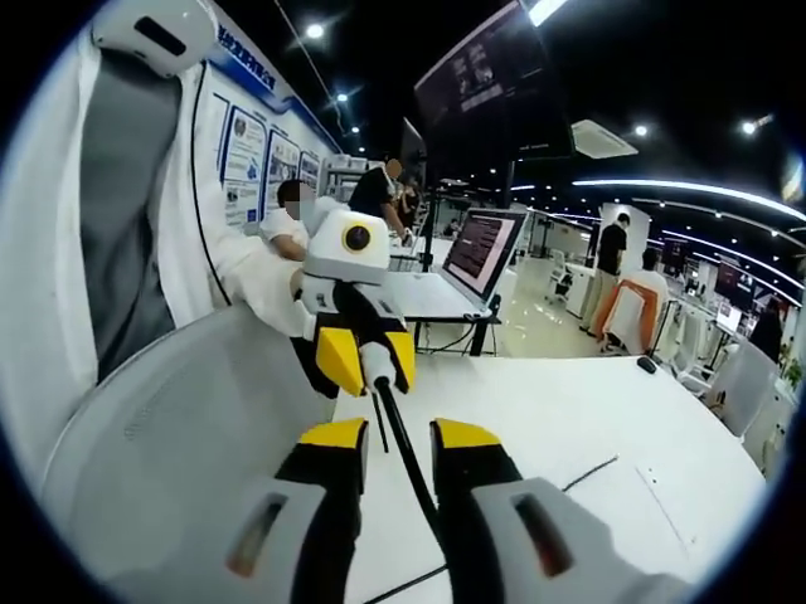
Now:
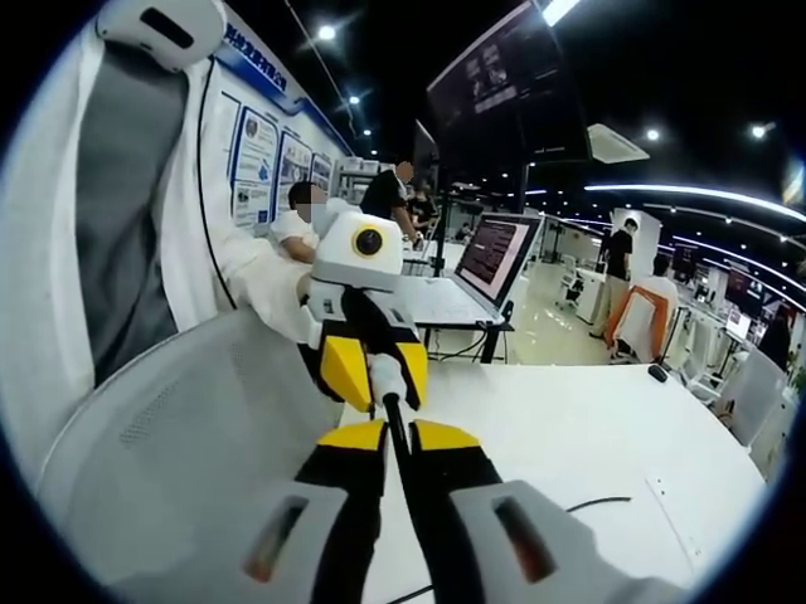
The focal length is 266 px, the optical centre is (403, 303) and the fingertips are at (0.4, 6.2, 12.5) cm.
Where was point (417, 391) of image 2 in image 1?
[406, 376]
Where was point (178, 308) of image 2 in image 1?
[175, 306]
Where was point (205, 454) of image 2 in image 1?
[203, 449]
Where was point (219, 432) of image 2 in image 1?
[216, 426]
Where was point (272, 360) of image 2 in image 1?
[266, 354]
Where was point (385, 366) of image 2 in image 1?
[376, 353]
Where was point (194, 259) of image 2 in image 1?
[190, 259]
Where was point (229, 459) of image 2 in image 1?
[225, 454]
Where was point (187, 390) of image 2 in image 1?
[185, 385]
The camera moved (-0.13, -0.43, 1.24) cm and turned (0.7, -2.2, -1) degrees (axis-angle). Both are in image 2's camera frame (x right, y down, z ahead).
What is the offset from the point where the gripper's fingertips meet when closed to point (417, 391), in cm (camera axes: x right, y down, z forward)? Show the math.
Match in image 1: (406, 376)
Lens distortion: too large to triangulate
Estimated depth ≈ 14.8 cm
Right of the camera ≈ 0.8 cm
Down from the camera ≈ 5.1 cm
Offset = (right, down, depth) - fingertips = (0.8, 5.1, 14.8) - (0.4, 6.2, 12.5) = (0.4, -1.1, 2.3) cm
Is that point where the fingertips would close? no
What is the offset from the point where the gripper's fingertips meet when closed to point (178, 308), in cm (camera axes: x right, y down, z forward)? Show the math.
Match in image 1: (175, 306)
Lens distortion: too large to triangulate
Estimated depth ≈ 19.9 cm
Right of the camera ≈ -22.9 cm
Down from the camera ≈ 0.5 cm
Offset = (right, down, depth) - fingertips = (-22.9, 0.5, 19.9) - (0.4, 6.2, 12.5) = (-23.3, -5.7, 7.4) cm
Is that point where the fingertips would close? no
